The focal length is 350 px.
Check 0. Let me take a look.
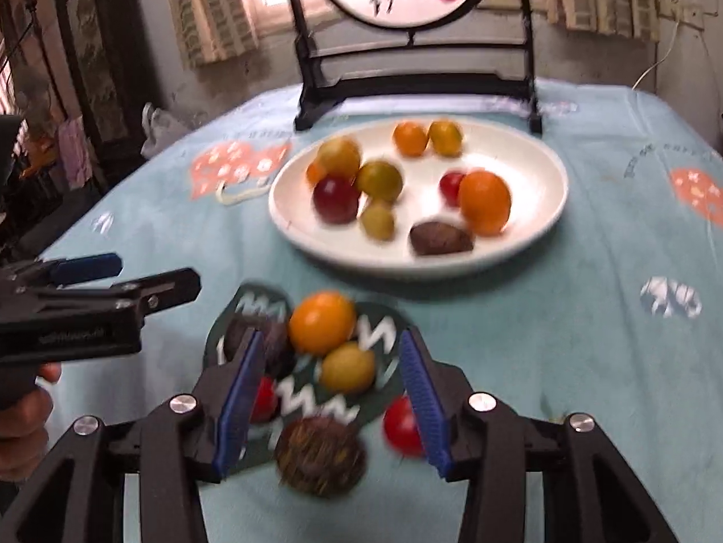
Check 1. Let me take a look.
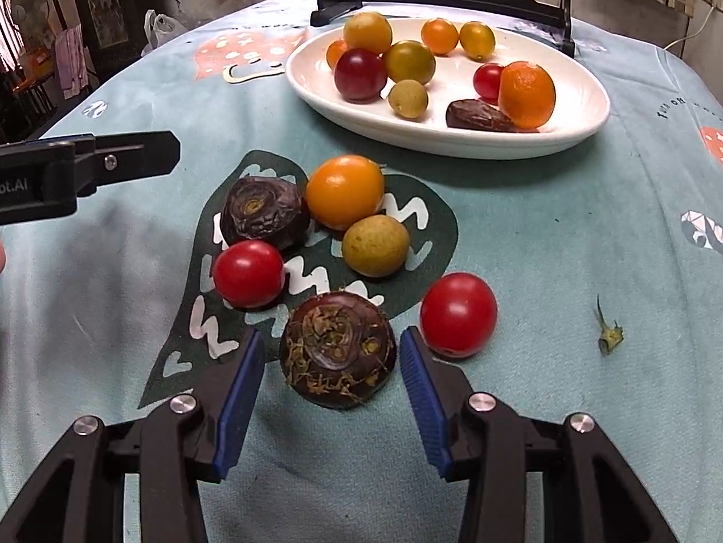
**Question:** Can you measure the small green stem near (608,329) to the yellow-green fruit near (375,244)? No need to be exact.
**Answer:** 109 millimetres

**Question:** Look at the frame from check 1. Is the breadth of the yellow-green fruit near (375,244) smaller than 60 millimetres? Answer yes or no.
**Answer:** yes

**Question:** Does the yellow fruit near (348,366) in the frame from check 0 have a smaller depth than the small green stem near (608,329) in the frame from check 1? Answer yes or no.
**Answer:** no

